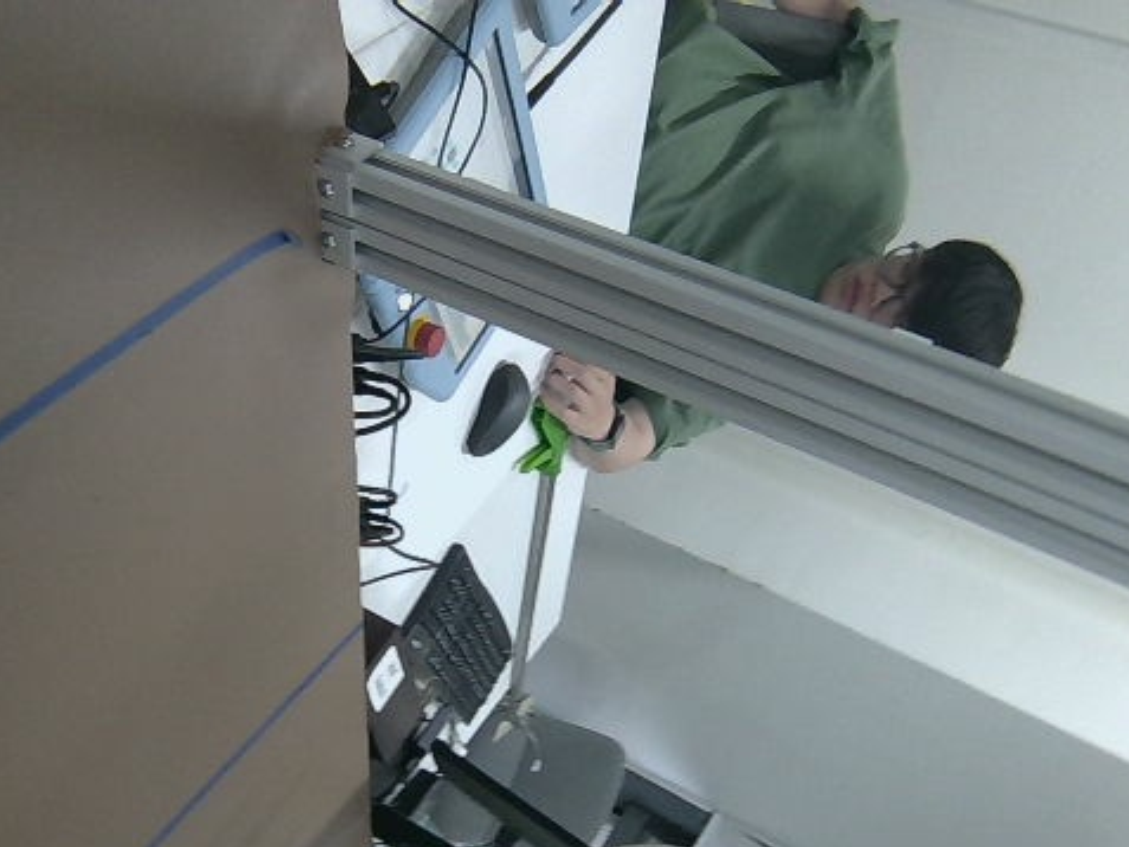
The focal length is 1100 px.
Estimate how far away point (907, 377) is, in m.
0.473
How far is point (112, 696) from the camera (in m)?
0.702
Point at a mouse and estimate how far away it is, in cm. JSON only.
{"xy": [500, 415], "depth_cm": 126.1}
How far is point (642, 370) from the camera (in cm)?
52.8
